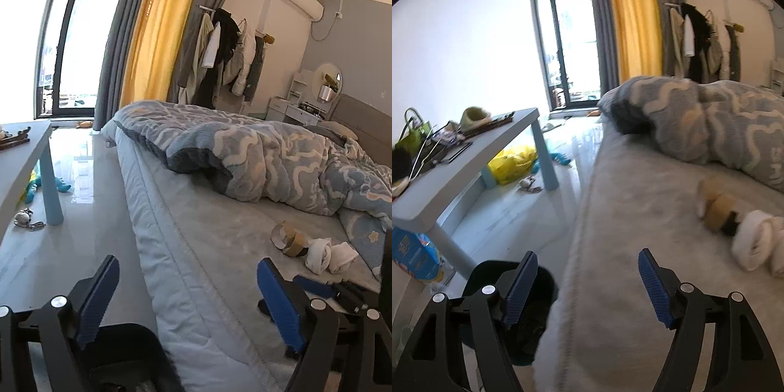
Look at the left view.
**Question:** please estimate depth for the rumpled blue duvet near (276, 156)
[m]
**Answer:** I'd estimate 0.504 meters.

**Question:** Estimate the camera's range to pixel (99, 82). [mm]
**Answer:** 1534 millimeters or so.

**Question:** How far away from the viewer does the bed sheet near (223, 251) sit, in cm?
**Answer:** Maybe 33.4 centimeters.

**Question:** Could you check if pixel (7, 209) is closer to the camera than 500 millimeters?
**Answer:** yes

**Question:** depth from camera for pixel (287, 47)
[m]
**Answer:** The camera is 2.044 meters from pixel (287, 47).

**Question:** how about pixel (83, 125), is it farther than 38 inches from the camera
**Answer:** yes

